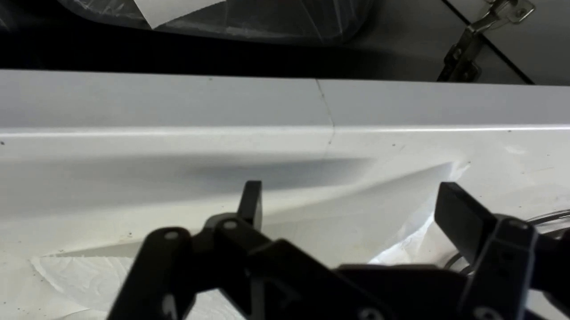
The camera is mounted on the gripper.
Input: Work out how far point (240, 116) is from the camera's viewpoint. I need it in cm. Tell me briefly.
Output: Along the camera's viewing axis, point (240, 116) is 14.7 centimeters out.
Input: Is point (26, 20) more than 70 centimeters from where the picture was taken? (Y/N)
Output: N
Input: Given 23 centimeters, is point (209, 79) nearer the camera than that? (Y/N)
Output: Y
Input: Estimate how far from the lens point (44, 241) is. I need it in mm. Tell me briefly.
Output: The depth of point (44, 241) is 177 millimeters.
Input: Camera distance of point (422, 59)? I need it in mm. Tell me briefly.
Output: In this image, the depth of point (422, 59) is roughly 421 millimeters.
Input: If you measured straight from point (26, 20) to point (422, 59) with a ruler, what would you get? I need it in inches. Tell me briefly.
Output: The estimated distance from point (422, 59) to point (26, 20) is 20.7 inches.
